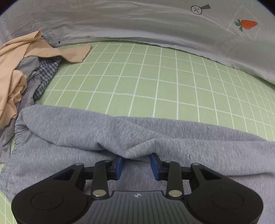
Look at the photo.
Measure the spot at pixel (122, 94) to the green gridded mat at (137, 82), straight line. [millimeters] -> 39
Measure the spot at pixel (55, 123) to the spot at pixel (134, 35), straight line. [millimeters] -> 304
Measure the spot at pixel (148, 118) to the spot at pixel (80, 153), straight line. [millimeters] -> 107
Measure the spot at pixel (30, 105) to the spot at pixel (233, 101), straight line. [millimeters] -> 423
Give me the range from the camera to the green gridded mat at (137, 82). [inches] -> 9.2
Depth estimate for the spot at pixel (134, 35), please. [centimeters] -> 29.6
